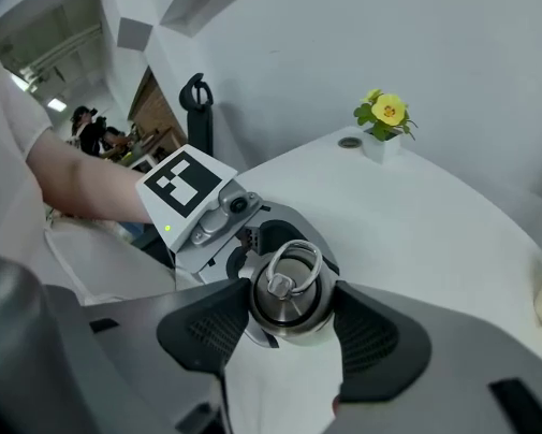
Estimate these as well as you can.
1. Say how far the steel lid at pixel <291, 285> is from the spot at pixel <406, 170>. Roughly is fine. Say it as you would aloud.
Thirty-six centimetres.
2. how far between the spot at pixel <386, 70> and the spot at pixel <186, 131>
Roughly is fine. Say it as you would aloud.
One hundred thirty-nine centimetres.
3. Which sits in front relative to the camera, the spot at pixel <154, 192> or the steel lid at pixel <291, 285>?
The steel lid at pixel <291, 285>.
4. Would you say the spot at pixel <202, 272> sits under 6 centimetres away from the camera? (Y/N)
N.
